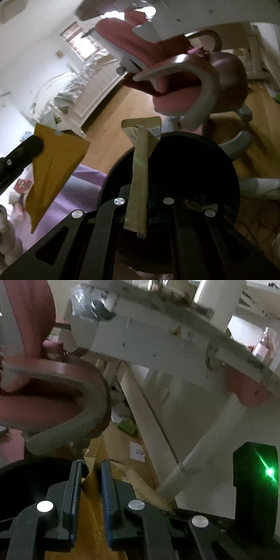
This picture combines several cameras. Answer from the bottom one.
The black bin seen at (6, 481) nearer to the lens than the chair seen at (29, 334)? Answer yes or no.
Yes.
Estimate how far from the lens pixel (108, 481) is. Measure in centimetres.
9.8
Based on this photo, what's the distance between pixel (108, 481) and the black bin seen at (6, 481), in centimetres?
26.6
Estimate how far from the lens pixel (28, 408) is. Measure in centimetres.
45.5
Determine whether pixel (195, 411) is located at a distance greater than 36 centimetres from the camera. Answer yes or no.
Yes.
